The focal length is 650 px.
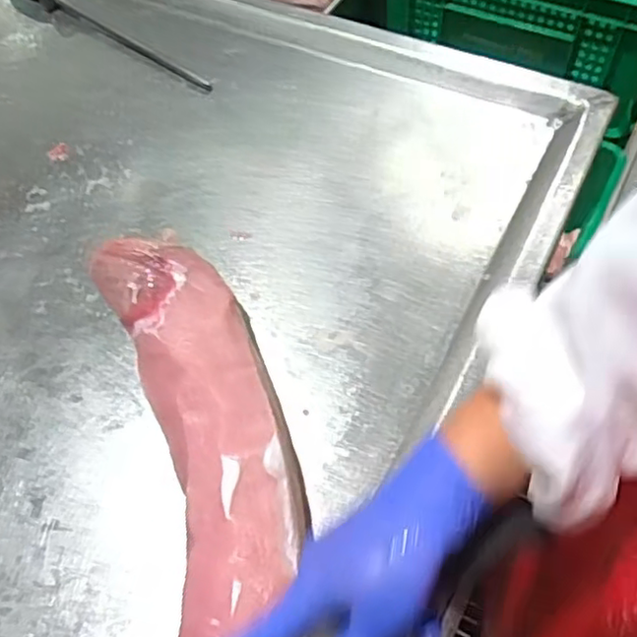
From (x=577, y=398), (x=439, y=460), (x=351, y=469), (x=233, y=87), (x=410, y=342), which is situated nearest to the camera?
(x=577, y=398)

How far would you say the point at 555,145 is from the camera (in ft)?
2.309

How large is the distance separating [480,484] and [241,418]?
24.1 cm

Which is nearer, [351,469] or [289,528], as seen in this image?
[289,528]

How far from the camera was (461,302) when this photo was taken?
0.626 m

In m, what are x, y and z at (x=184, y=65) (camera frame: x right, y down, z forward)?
(-0.170, -0.322, 0.823)

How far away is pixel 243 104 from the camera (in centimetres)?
79.4

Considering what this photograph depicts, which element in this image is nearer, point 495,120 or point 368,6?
point 495,120

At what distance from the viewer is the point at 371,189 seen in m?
0.713

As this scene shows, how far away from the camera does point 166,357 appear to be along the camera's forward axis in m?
0.560

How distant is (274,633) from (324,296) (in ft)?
1.127

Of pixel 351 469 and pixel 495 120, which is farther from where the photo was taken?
pixel 495 120

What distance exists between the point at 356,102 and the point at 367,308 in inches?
11.53

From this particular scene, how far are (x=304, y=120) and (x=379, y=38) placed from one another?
14.3 centimetres

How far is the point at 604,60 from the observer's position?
1086 mm

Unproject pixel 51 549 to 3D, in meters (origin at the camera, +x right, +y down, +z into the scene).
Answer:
(-0.224, 0.194, 0.545)

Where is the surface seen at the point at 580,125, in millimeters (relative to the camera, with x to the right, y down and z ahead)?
(285, -210, 700)

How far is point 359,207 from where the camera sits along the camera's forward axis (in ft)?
2.298

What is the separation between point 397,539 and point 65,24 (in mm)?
847

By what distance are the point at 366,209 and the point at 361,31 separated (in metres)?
0.262

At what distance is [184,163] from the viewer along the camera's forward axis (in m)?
0.752

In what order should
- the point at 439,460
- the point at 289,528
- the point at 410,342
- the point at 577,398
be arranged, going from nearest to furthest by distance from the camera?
the point at 577,398 → the point at 439,460 → the point at 289,528 → the point at 410,342

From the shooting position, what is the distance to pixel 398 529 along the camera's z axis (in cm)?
33.6
